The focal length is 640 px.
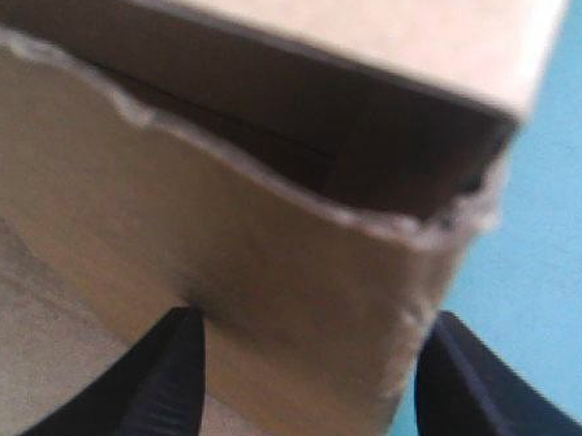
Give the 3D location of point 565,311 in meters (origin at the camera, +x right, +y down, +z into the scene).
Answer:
(0.097, 0.033, 0.229)

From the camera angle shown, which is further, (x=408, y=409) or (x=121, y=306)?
(x=408, y=409)

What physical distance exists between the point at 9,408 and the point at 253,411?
9.3 cm

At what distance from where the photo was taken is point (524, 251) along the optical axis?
237 mm

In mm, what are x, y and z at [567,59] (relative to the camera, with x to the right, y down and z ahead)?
(114, -66, 262)

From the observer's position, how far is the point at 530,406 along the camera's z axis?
87 mm

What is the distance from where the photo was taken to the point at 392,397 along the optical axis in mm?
115

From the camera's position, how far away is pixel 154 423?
90 millimetres

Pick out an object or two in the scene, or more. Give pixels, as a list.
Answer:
- raised side wall [280,281]

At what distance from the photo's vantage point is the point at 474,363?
9.7 centimetres

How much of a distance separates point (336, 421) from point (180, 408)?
5.3 centimetres

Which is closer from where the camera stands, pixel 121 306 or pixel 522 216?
pixel 121 306

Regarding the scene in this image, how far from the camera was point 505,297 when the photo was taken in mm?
232

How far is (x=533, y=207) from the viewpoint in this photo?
0.796 feet

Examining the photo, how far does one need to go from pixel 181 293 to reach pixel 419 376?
0.047 m

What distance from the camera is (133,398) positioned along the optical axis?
0.286 ft

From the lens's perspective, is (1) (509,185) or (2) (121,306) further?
(1) (509,185)

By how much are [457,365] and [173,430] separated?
0.145ft
